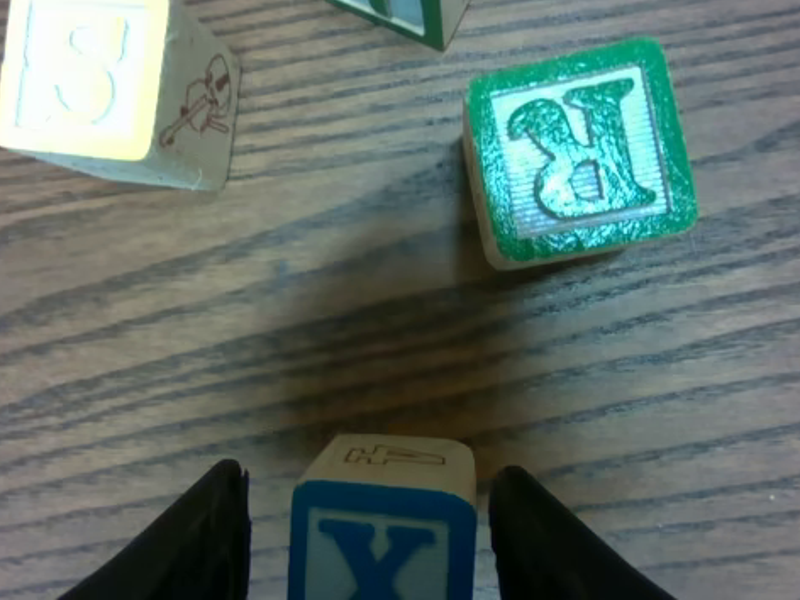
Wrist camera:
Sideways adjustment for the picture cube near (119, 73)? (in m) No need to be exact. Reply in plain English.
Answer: Centering the tool tip on the picture cube near (119, 73) calls for a sideways translation of 0.04 m to the left.
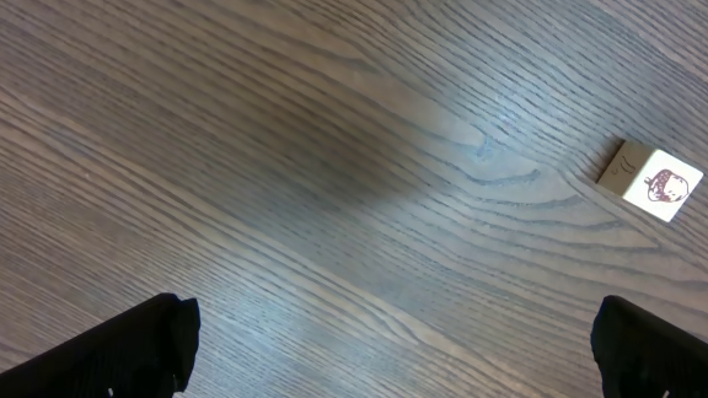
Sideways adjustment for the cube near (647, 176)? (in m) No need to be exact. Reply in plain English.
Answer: Centering the tool tip on the cube near (647, 176) calls for a sideways translation of 0.14 m to the right.
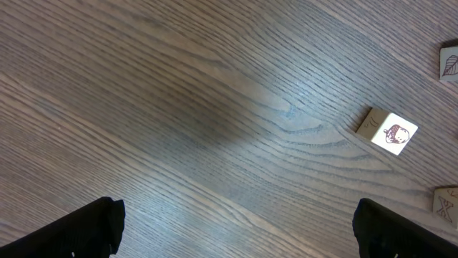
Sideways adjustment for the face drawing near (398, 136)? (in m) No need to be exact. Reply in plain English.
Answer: Centering the tool tip on the face drawing near (398, 136) calls for a sideways translation of 0.15 m to the right.
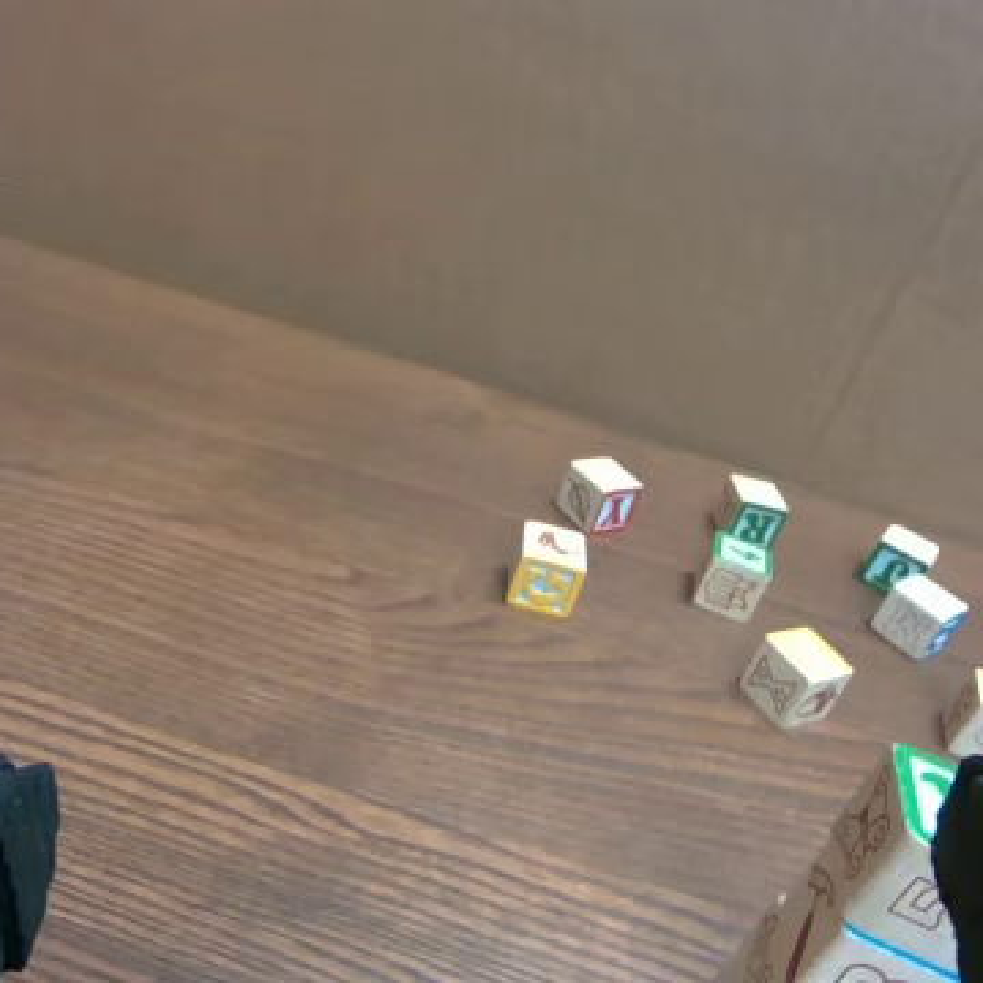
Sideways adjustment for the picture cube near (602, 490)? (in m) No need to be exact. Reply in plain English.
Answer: Centering the tool tip on the picture cube near (602, 490) calls for a sideways translation of 0.07 m to the right.
